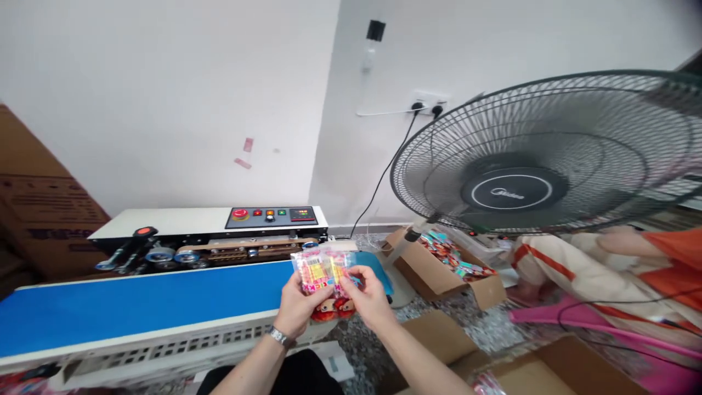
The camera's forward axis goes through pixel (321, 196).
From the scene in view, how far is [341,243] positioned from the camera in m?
0.538

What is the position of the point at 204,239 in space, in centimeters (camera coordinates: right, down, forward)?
(-30.5, 15.0, 45.0)

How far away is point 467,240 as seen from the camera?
0.967 m

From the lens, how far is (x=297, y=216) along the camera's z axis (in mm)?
534

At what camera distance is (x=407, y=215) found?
1.068m

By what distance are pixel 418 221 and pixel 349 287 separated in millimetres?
453

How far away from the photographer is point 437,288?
69.7 cm

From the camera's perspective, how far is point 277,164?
0.518 metres

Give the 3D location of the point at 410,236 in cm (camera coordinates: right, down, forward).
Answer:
(36.0, 22.1, 70.4)

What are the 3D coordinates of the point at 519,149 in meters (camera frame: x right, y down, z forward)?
(0.377, -0.118, 0.329)

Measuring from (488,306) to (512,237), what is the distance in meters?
0.512

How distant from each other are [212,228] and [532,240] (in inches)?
51.94

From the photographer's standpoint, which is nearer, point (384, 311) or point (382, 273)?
point (384, 311)

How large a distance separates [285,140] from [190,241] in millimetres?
429

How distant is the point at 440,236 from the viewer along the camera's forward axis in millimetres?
945

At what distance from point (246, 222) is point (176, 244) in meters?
0.174

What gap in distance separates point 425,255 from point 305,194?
1.977 feet

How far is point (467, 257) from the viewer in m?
0.883

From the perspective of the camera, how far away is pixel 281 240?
1.556 ft

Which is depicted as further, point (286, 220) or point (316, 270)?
point (286, 220)

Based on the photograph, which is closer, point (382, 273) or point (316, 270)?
point (316, 270)
